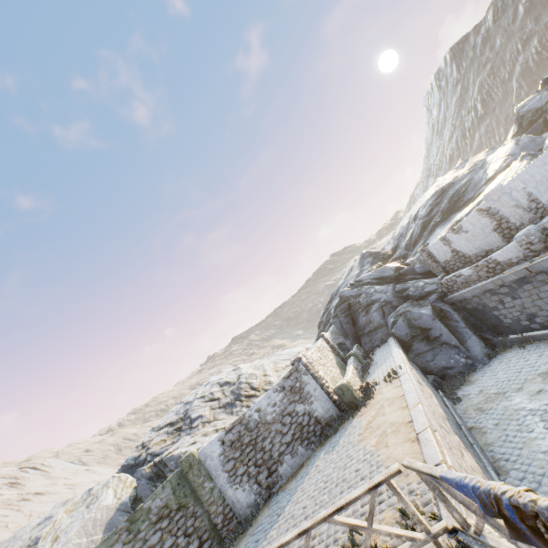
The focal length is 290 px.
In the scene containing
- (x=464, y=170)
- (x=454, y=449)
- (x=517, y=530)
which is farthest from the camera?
(x=464, y=170)

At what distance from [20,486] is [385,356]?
6911cm

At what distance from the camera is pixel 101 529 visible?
1221cm

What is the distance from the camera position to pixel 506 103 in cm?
7779

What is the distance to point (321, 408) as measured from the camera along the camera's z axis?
12.5 m

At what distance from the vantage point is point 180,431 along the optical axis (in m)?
18.7

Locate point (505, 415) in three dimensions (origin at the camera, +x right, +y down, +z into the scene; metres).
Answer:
(8.71, 5.32, 10.74)

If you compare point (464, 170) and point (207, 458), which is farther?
point (464, 170)

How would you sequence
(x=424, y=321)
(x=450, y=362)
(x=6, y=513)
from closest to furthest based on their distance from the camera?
(x=450, y=362)
(x=424, y=321)
(x=6, y=513)

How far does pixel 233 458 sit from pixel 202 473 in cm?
120

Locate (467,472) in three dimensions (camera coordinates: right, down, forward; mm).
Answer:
(4356, 4466, 6424)

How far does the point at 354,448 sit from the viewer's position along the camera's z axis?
9.21 meters

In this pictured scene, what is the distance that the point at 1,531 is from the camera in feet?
97.0

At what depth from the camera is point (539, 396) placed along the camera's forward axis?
1028cm

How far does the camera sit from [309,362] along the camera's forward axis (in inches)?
527

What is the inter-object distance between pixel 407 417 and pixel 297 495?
446 cm

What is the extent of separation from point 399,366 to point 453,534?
8.13 metres

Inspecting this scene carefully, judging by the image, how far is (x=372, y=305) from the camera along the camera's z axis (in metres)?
20.2

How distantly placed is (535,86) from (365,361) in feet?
307

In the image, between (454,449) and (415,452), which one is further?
(454,449)

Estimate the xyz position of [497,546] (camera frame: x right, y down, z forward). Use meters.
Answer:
(2.72, 3.32, 3.48)

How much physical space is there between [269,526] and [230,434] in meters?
3.43

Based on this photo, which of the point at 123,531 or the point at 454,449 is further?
the point at 123,531
